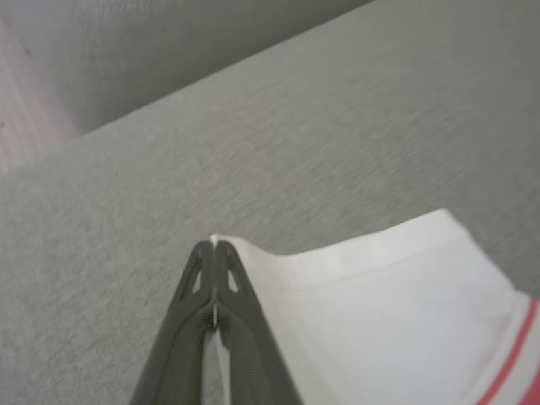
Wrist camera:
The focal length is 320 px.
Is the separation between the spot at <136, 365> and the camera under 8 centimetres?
nope
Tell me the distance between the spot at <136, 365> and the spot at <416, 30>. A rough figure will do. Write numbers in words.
twenty-eight centimetres
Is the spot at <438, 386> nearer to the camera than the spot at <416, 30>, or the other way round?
the spot at <438, 386>
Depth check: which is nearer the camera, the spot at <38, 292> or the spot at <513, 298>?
the spot at <38, 292>
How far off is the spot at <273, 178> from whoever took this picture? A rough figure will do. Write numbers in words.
seventeen centimetres
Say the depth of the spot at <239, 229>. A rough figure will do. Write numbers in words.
fifteen centimetres
